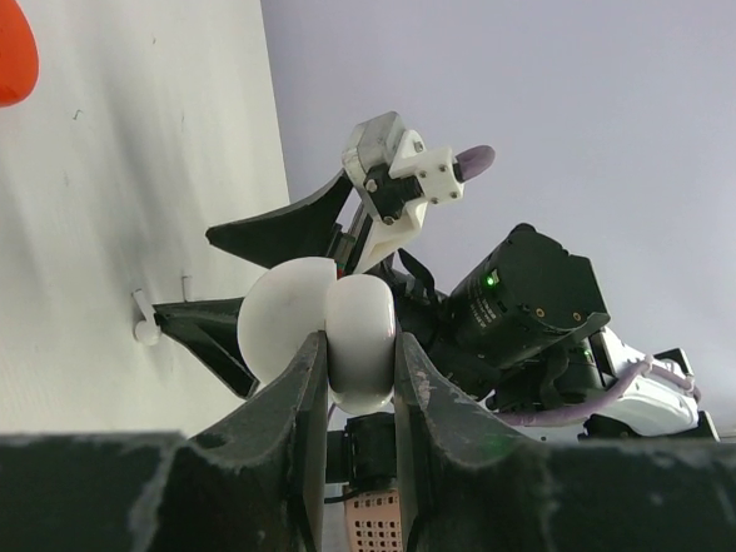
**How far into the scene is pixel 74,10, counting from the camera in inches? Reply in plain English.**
10 inches.

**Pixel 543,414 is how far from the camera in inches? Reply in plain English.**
I'd say 12 inches.

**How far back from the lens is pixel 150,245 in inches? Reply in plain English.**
It's about 12 inches away.

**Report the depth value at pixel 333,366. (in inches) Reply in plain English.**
It's 5 inches away.

